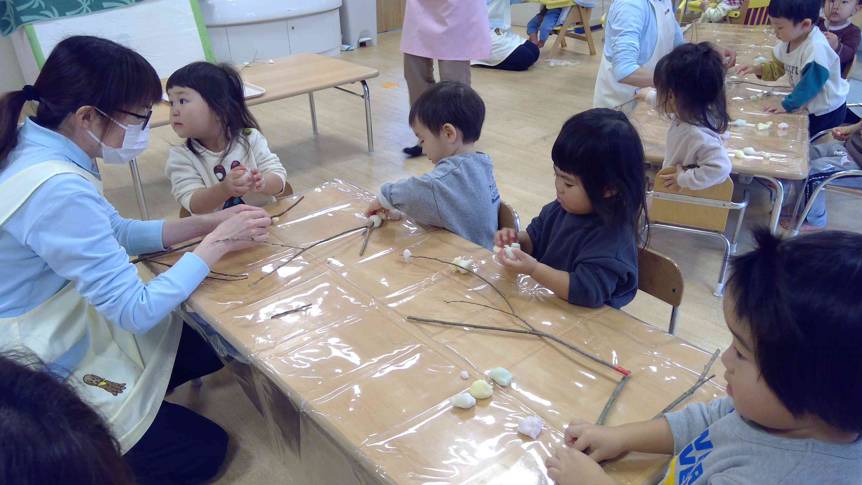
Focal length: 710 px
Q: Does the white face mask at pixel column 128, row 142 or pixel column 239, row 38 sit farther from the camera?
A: pixel column 239, row 38
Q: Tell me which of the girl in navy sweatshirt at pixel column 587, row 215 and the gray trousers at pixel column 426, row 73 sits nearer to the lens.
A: the girl in navy sweatshirt
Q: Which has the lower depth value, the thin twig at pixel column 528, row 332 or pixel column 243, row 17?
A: the thin twig at pixel column 528, row 332
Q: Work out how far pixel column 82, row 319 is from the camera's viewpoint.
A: 1.29 m
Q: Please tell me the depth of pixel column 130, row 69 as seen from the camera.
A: 1.31 m
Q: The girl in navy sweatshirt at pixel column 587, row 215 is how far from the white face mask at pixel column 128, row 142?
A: 0.93 m
